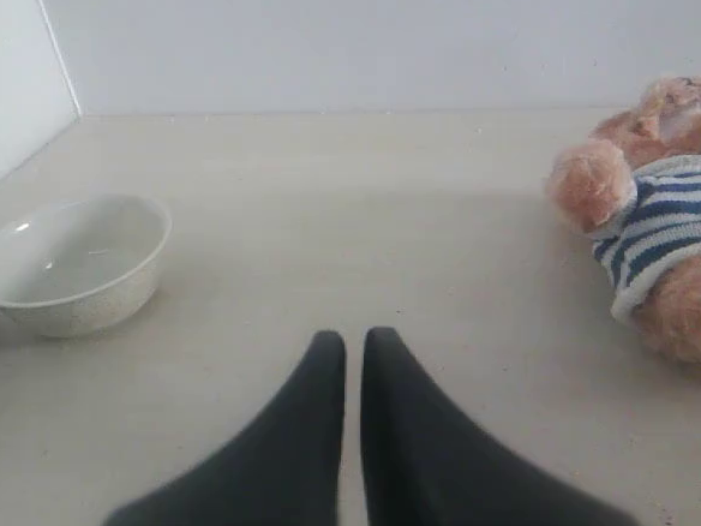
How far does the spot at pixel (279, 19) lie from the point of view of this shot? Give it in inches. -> Approx. 24.3 inches
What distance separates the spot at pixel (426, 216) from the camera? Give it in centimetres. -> Approx. 49.0 centimetres
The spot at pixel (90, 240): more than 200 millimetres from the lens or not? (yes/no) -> Yes
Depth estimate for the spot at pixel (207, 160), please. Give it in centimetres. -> Approx. 60.6 centimetres
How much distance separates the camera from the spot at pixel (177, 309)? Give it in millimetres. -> Approx. 416 millimetres
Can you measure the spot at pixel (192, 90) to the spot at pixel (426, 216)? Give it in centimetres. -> Approx. 35.5 centimetres
